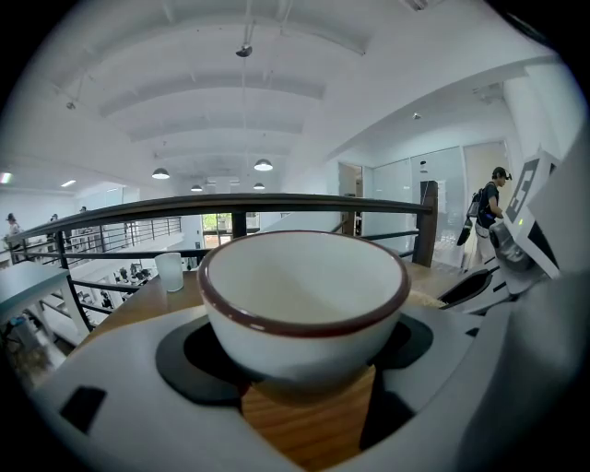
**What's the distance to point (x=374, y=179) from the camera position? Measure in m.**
3.71 m.

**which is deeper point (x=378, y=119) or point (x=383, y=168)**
Point (x=383, y=168).

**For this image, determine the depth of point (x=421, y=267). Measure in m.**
0.43 m.

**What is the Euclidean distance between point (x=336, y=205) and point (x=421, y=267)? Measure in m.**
0.47 m.

